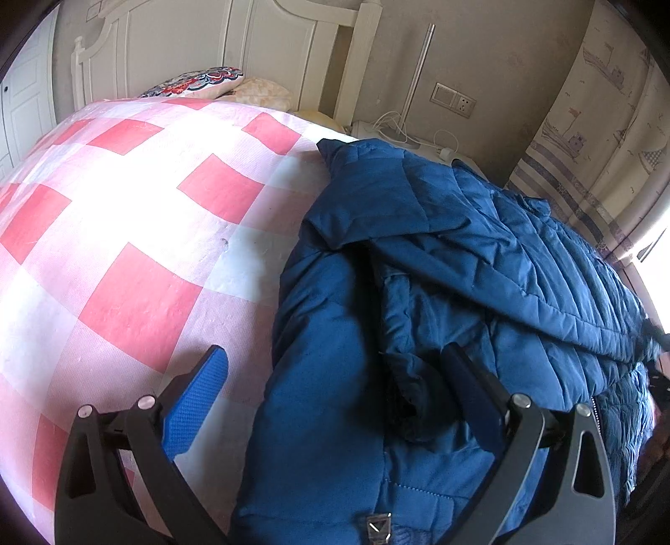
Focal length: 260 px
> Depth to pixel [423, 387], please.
about 96 millimeters
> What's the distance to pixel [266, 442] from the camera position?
about 84 millimeters
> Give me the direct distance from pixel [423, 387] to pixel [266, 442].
about 67 millimeters
